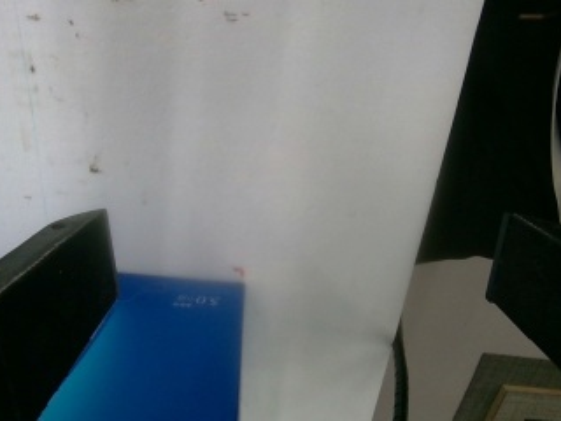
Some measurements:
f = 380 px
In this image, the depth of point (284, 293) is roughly 323 mm.
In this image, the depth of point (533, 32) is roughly 348 mm.
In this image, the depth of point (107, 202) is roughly 283 mm.
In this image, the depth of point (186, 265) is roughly 307 mm.
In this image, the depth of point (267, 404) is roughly 371 mm.
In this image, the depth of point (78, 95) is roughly 253 mm.
